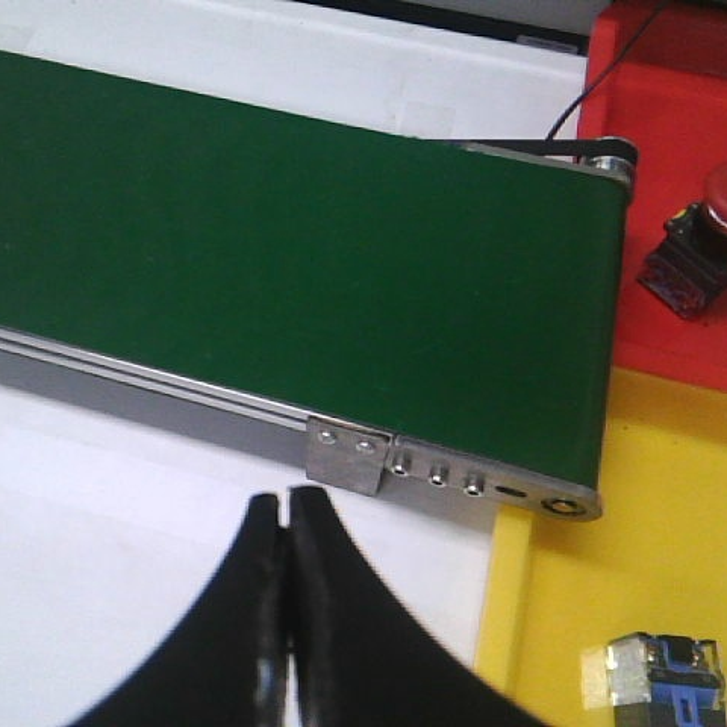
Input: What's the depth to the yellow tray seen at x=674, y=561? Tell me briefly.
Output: That's 325 mm.
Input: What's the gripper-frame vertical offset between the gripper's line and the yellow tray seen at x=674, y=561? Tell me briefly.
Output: 130 mm down in the wrist view.
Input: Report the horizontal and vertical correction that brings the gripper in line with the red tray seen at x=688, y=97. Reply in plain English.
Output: Needs 242 mm to the right and 54 mm up to point at the red tray seen at x=688, y=97.
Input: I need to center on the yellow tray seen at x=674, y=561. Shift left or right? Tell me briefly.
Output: Looks like right.
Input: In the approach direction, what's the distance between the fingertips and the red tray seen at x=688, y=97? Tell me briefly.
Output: About 370 mm, forward only.
